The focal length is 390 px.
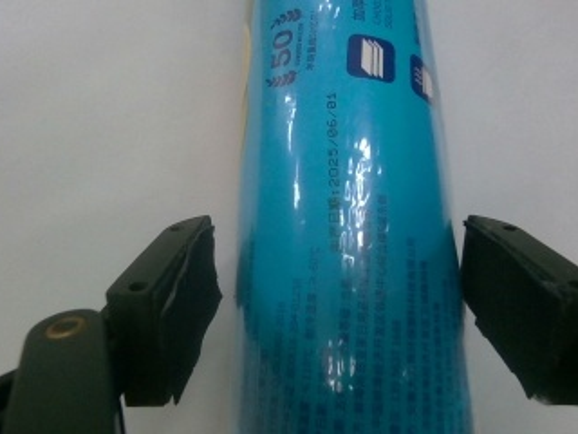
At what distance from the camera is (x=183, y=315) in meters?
0.074

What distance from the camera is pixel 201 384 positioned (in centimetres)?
12.4

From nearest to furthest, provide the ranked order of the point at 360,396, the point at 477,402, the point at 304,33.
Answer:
the point at 360,396 → the point at 304,33 → the point at 477,402

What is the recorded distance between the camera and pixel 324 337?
66mm

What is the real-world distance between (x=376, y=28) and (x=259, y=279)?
60mm

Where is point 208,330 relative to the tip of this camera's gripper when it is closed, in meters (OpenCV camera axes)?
(-0.038, 0.028, 0.008)

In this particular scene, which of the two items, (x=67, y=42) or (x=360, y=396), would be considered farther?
(x=67, y=42)

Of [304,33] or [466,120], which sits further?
[466,120]

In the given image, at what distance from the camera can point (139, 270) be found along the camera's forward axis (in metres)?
0.071

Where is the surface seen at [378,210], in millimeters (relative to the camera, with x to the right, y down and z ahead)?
(16, -1, 71)

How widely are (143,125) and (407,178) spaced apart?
0.106 m

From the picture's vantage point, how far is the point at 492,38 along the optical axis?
17.6 cm

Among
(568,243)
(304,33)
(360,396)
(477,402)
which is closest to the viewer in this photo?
(360,396)

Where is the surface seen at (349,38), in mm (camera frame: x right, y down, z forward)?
(13, -38, 84)

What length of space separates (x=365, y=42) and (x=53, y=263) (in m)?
0.116

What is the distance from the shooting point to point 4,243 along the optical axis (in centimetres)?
12.8

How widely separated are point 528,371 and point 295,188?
0.053m

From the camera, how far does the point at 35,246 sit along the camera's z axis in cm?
12.9

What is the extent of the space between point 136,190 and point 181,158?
0.020m

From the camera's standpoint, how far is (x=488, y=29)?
0.177 m

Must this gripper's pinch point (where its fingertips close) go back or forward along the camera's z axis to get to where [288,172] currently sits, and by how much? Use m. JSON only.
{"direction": "back", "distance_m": 0.036}

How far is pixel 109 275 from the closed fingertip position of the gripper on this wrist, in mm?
75

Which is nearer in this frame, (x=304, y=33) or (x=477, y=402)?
(x=304, y=33)

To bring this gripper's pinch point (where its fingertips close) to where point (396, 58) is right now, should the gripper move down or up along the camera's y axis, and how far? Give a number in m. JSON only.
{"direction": "up", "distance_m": 0.041}

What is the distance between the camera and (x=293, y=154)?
0.077 meters

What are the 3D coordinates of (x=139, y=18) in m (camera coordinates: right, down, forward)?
(-0.059, -0.079, 0.156)

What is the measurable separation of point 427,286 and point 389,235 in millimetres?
12
